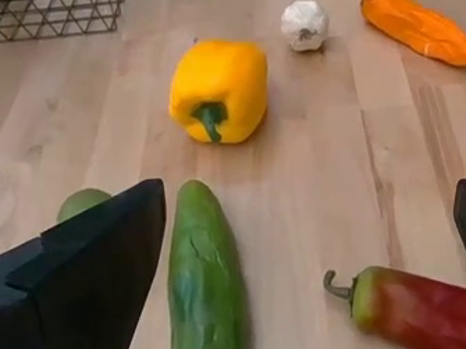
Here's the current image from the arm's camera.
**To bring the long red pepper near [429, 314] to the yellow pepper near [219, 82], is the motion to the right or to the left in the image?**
left

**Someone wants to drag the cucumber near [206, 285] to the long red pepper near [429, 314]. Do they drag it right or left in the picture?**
right

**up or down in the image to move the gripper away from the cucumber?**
up

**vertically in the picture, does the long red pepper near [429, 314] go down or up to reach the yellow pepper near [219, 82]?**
up

